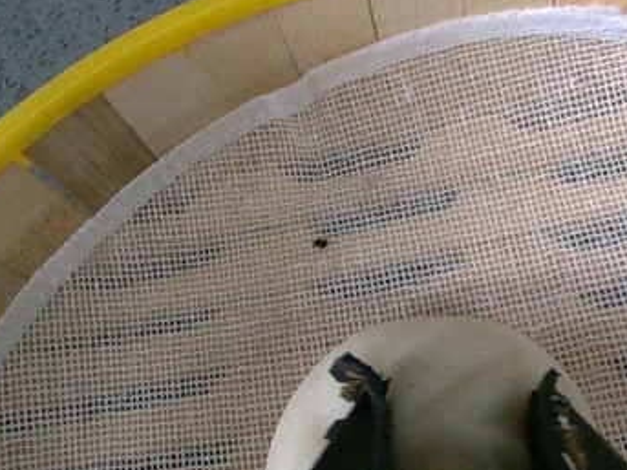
how far away is the point at <600, 317> from the camera in this shot
Use a full sentence.

The camera sees the point at <600, 317> at a depth of 134 mm.

Range to the point at <585, 167>? Use a full sentence.

The camera sees the point at <585, 167> at a depth of 144 mm.

Let me know the depth of the point at <291, 94>. Use a full sentence.

The distance from the camera to the point at <291, 94> is 152 mm.

how far the point at <520, 284> from the point at <585, 167>
Use a full sentence.

Going straight from the point at <520, 284> to the point at <585, 167> covers 28 mm.

Find the depth of the point at <233, 379>. Use a full sentence.

From the lens, the point at <233, 379> is about 146 mm away.

What's the range from the camera to the point at <273, 57>? Use a full sentence.

From where the picture was taken, the point at <273, 57> is about 147 mm away.

the point at <467, 447> or the point at <520, 284> nearer to camera
Use a full sentence.

Of the point at <467, 447> and the point at <520, 284>, the camera is closer to the point at <467, 447>.

